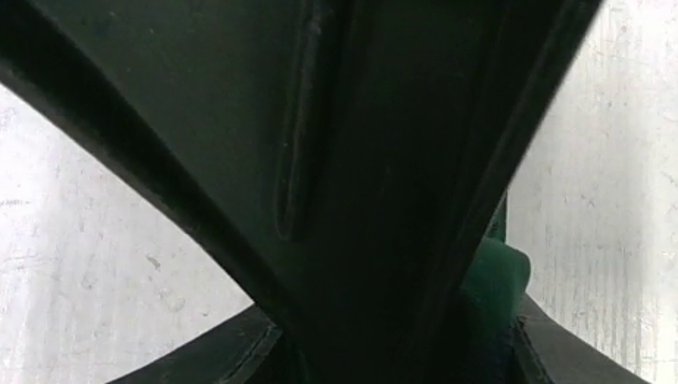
> Point [550, 165] is how far from point [150, 246], in cm? Roughly is fine.
about 10 centimeters
> Taking depth into account, what's the distance between point [561, 124] and point [56, 27], in cm? Roughly is fine.
about 12 centimeters
> Is point [561, 124] or is point [159, 52] the farther one from the camera?
point [561, 124]
